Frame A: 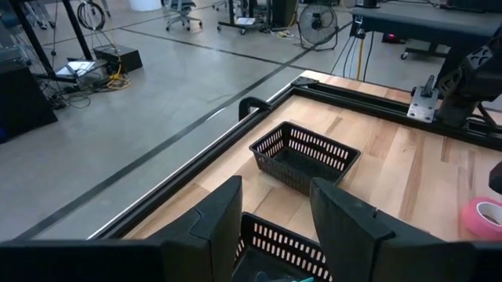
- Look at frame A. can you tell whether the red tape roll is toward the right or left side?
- Right.
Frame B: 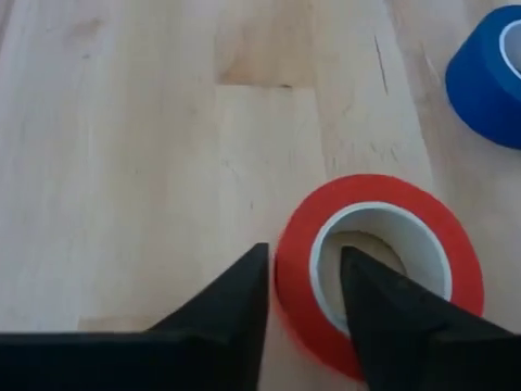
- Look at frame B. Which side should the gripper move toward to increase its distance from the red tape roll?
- Left.
